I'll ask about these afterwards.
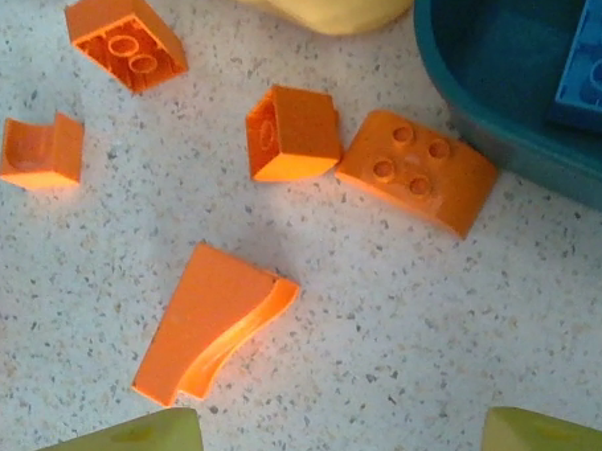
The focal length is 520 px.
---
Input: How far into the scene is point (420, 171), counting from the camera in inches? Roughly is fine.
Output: ~8 inches
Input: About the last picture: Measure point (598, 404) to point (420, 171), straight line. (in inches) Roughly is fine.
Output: ~4 inches
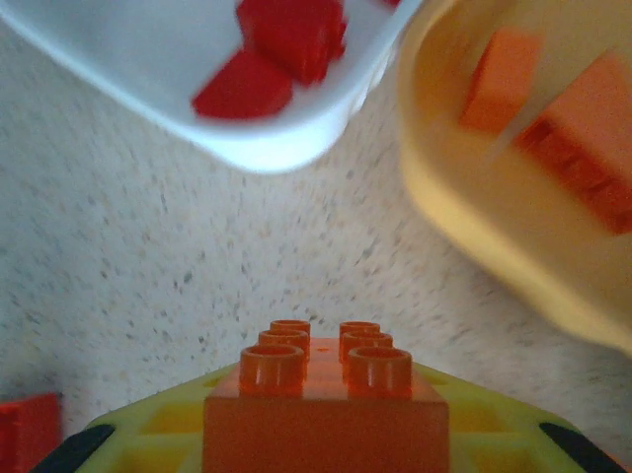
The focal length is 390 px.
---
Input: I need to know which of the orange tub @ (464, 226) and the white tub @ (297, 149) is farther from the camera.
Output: the white tub
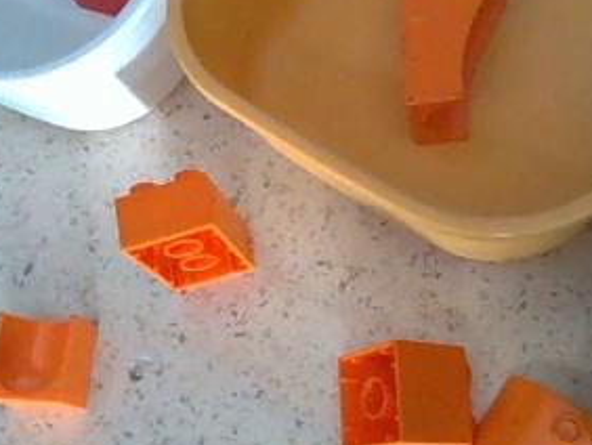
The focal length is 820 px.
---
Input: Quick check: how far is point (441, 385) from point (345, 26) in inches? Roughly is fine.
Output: ~6 inches
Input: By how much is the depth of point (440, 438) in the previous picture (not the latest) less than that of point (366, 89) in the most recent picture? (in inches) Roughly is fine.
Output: 10 inches
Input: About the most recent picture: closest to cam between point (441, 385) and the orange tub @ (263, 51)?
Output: point (441, 385)
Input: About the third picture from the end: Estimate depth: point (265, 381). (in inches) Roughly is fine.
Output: ~9 inches
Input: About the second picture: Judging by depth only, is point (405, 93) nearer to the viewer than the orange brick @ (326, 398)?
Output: no
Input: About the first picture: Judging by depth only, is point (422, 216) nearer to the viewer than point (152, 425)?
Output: no
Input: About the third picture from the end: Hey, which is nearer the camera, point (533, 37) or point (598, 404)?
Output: point (598, 404)
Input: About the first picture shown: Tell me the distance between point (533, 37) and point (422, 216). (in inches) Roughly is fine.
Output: ~4 inches
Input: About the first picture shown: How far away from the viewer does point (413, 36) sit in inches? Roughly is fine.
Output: ~9 inches
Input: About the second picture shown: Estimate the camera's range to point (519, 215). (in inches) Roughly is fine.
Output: ~7 inches
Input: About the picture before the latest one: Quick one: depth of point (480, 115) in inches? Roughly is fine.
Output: ~7 inches
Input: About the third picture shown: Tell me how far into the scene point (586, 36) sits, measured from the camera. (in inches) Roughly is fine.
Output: ~12 inches
